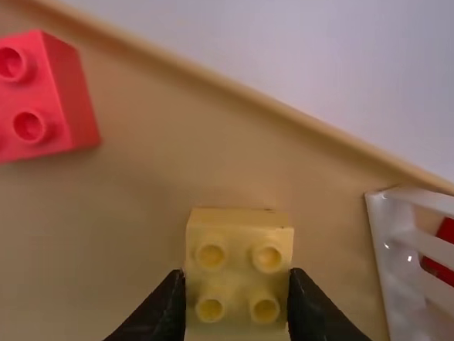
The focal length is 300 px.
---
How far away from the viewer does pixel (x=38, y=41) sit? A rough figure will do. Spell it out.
eighty-one millimetres
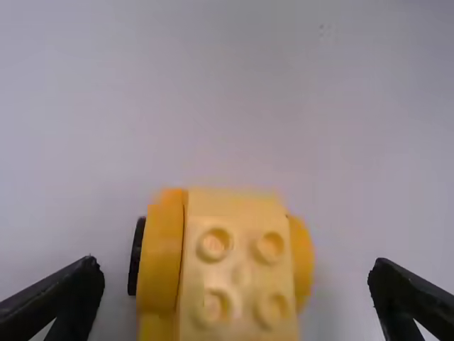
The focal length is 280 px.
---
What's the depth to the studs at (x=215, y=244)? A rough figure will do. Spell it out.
seventy-eight millimetres
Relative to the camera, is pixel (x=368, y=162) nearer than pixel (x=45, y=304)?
no
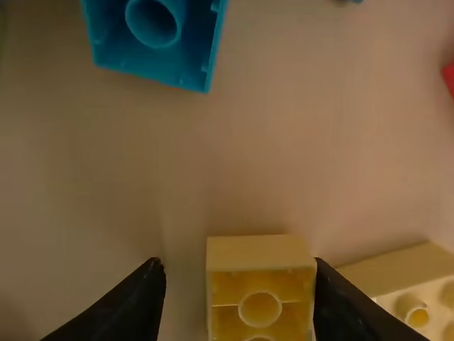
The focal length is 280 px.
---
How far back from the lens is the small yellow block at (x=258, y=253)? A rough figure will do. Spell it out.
eighty-nine millimetres
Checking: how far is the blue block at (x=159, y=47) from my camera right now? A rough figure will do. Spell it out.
sixty-eight millimetres
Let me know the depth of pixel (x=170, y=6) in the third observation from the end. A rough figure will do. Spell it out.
ninety-eight millimetres
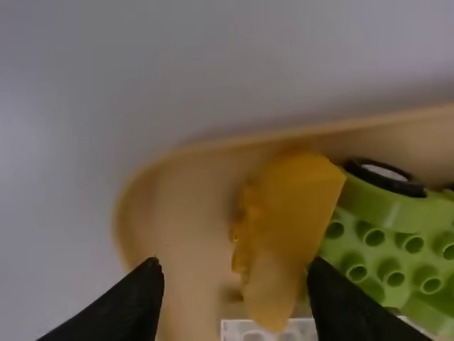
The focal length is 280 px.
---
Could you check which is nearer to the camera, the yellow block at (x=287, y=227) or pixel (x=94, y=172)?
the yellow block at (x=287, y=227)
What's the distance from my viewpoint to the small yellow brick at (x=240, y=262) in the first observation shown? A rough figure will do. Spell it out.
ninety-one millimetres
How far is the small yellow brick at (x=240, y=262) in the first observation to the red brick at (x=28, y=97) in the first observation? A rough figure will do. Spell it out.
seventy-six millimetres
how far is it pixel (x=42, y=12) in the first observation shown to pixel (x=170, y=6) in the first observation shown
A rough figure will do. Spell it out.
forty-one millimetres
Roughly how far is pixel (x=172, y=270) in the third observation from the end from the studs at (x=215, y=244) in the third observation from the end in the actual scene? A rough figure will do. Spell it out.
fourteen millimetres
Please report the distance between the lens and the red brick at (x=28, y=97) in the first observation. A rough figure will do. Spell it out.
eighty-three millimetres
